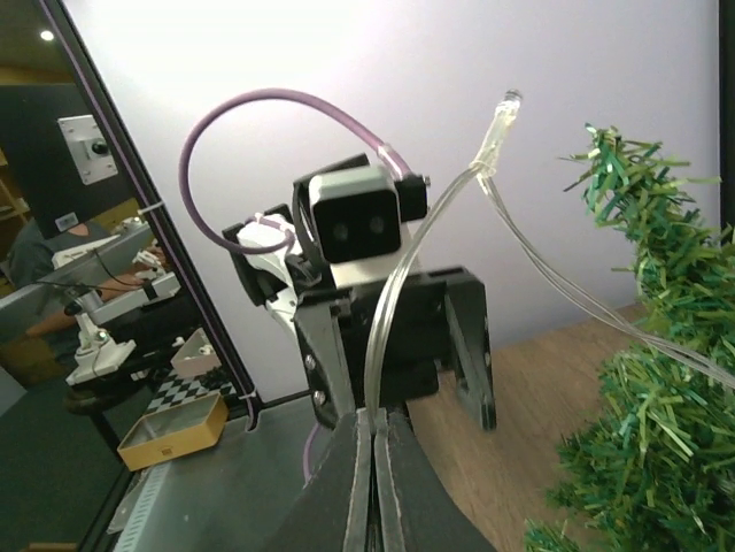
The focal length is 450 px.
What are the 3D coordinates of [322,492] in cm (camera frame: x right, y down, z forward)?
(-0.6, 3.0, 6.1)

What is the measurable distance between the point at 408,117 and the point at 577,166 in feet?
1.085

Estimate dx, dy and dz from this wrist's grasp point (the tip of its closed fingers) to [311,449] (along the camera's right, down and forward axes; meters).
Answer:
(-0.094, 0.264, 0.677)

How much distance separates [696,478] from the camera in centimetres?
18.7

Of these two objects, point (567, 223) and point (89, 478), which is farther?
point (89, 478)

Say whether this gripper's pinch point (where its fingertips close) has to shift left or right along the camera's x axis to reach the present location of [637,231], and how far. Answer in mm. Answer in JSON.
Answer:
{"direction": "right", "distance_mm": 95}

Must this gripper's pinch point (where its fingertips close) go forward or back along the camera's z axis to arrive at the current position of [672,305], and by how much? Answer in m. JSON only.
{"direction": "forward", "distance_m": 0.077}

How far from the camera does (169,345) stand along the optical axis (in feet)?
4.597

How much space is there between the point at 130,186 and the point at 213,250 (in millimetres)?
170

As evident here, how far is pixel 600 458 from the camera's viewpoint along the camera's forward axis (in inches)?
8.33

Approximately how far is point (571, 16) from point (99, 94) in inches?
30.28

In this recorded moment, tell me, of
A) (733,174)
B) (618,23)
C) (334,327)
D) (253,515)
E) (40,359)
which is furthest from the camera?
(40,359)

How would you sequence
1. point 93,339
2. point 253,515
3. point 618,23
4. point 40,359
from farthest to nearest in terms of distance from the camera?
point 40,359, point 93,339, point 618,23, point 253,515

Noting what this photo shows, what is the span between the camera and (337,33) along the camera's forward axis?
694 millimetres

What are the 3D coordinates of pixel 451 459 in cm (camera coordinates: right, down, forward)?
(12.8, 27.1, 65.9)

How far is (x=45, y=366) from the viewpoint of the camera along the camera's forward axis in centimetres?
312.5

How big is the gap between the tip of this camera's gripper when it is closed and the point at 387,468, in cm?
2.5

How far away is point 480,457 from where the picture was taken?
647 mm

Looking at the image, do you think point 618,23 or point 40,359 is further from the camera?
point 40,359

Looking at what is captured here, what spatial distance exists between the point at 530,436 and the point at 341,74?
0.628m

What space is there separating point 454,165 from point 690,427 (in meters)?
0.661

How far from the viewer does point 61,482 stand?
2.082 m

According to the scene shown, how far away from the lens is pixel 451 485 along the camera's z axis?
618 mm

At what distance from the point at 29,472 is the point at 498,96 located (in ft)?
9.081

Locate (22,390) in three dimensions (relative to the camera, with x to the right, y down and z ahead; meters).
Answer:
(-2.402, 0.801, 3.104)

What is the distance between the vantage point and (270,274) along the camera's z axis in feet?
1.936

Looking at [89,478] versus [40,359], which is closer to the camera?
[89,478]
